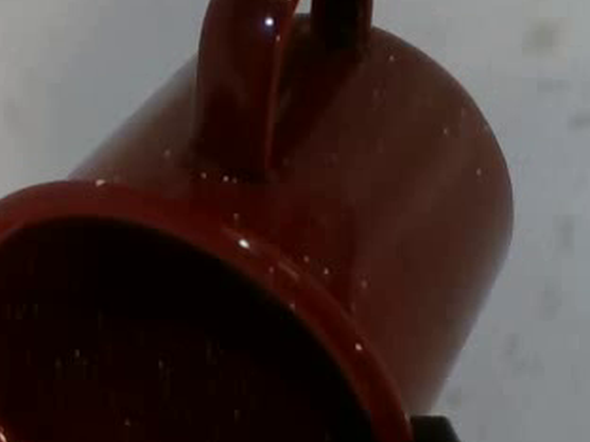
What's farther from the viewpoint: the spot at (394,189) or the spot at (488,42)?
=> The spot at (488,42), I'd say.
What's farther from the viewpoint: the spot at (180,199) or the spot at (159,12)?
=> The spot at (159,12), I'd say.
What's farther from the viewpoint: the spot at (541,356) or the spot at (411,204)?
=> The spot at (541,356), I'd say.
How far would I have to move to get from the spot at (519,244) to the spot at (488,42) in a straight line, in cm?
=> 5.8 cm or so.
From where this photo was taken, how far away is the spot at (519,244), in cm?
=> Looks like 32.4 cm.
